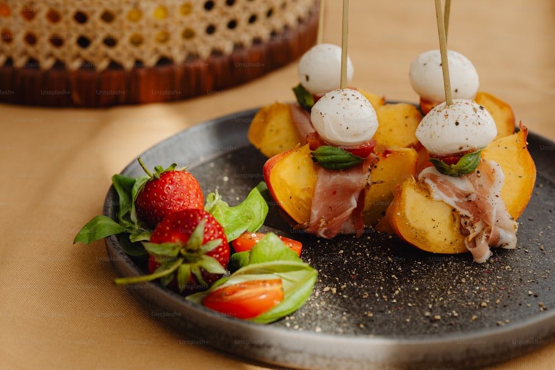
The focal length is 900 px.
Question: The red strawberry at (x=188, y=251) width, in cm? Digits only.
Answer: 3.0

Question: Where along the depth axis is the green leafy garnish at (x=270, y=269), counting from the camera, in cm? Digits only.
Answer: 33.5

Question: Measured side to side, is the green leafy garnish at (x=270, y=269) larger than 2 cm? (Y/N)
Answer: Y

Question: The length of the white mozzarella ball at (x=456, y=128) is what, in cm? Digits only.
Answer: 3.2

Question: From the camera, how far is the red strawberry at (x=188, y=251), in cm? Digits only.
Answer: 32.6

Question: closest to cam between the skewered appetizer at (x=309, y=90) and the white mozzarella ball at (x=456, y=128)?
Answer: white mozzarella ball

